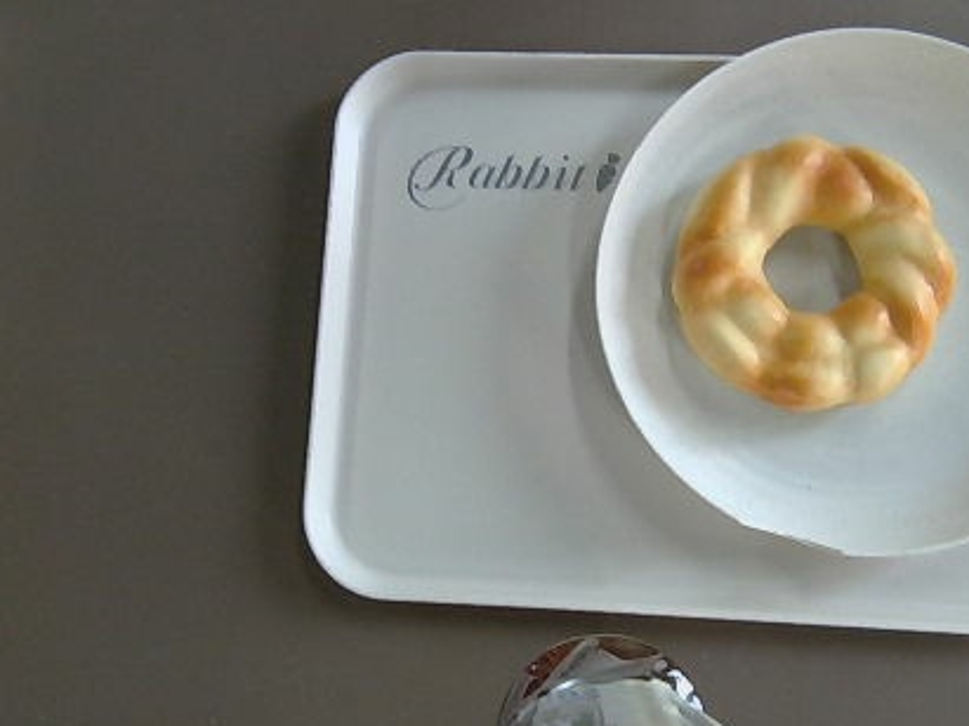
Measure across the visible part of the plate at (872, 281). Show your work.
True size ≈ 19.8 cm
Edges: (802, 541), (938, 39)
Apparent size = √((938 - 802)² + (541 - 39)²) = 520 px
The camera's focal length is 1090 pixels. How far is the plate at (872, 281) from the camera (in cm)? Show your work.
Distance = focal length · true size / apparent size = 1090 · 19.8 / 520 = 41.5 cm
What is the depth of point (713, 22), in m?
0.452
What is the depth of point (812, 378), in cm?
39.9
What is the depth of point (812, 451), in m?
0.421
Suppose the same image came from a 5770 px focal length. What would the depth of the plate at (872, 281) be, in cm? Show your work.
Distance = focal length · true size / apparent size = 5770 · 19.8 / 520 = 219.7 cm
